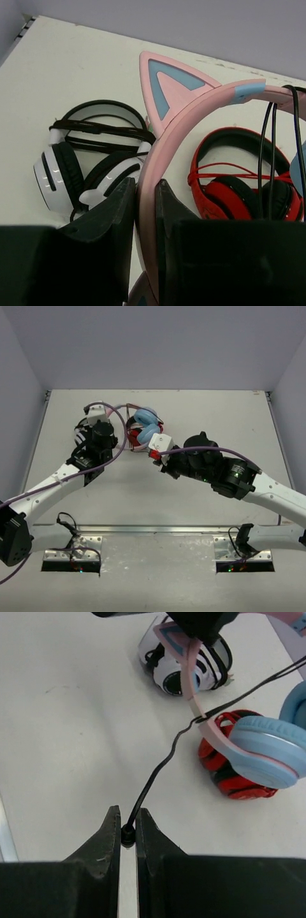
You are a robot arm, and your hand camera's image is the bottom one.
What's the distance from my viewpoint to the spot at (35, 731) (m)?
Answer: Roughly 0.440m.
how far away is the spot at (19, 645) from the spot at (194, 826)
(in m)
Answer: Roughly 0.443m.
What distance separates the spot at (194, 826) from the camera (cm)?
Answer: Roughly 47.7cm.
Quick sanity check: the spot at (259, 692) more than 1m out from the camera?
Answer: No.
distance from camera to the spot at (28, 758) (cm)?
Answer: Roughly 42.3cm.
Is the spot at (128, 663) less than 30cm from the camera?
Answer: No.
